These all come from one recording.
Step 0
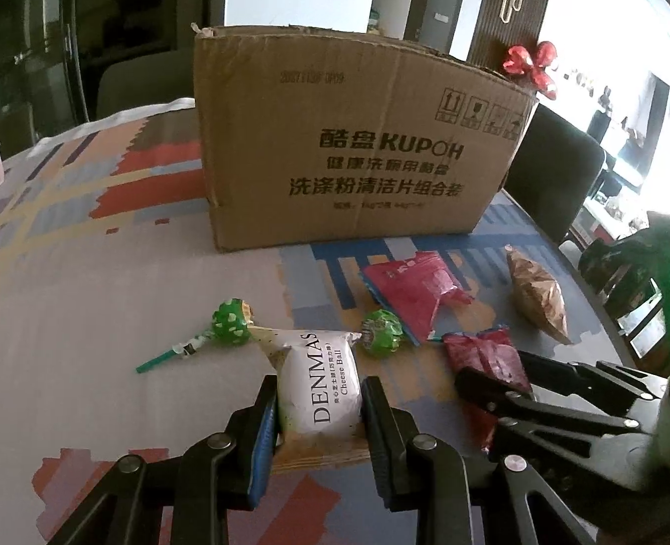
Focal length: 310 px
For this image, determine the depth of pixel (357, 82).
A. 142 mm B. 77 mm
A
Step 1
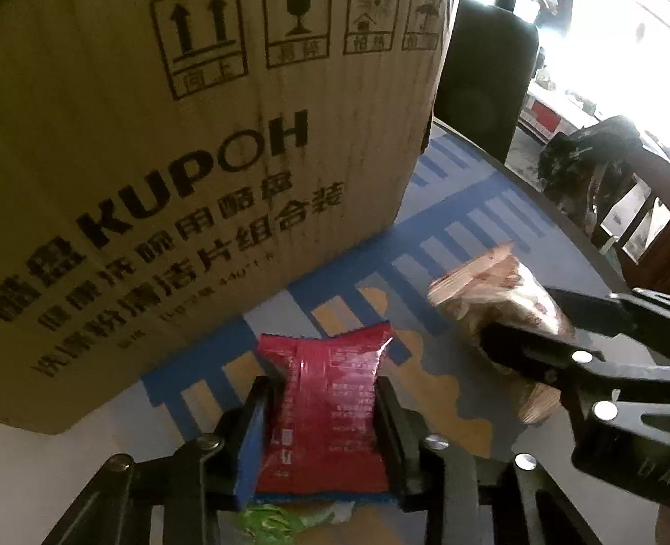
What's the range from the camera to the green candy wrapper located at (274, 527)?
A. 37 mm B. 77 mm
B
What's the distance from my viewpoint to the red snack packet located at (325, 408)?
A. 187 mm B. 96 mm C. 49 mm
B
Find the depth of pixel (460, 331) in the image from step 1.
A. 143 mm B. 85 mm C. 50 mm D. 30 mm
A
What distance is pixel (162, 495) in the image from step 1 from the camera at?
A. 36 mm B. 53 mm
B
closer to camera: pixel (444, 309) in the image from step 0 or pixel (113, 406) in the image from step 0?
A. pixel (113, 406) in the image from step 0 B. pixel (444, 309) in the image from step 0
A
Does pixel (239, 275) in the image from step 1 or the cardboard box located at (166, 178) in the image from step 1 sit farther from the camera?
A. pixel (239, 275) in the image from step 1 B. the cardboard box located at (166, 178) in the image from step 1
A
